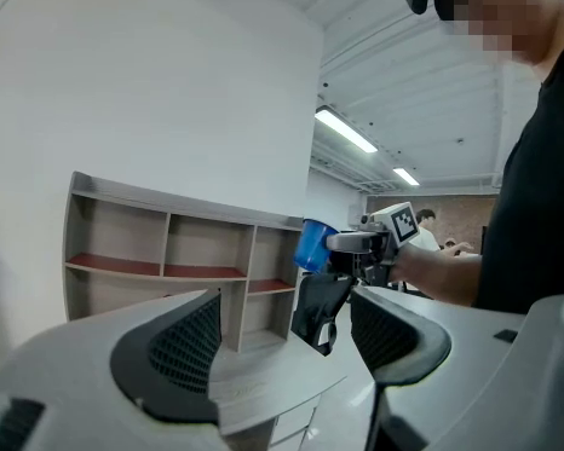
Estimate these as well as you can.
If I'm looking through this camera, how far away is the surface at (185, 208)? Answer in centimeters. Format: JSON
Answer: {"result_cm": 64}
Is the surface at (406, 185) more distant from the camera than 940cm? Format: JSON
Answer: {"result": false}
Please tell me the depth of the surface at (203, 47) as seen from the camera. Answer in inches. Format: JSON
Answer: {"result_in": 23}
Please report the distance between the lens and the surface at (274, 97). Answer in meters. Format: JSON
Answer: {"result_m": 0.83}
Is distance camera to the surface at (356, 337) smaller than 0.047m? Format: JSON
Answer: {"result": false}
